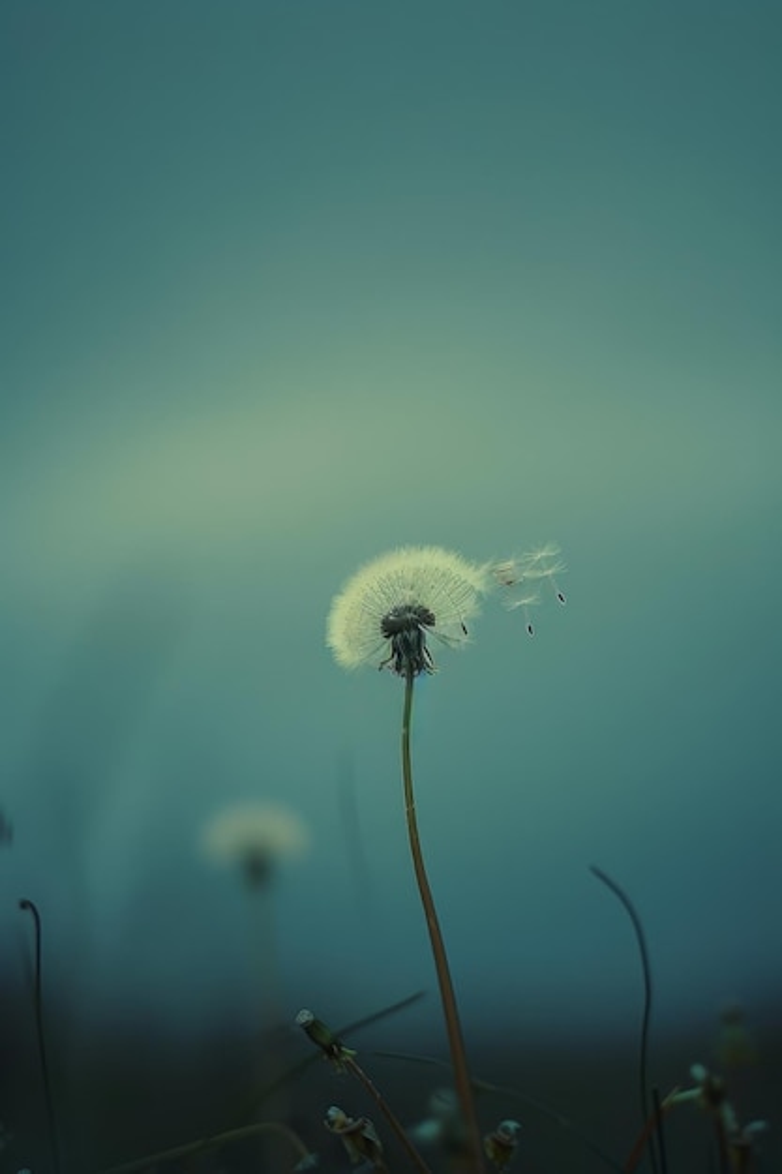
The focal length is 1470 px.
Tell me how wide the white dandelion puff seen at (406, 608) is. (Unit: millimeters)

43 mm

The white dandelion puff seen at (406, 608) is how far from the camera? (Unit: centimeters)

35.7 cm

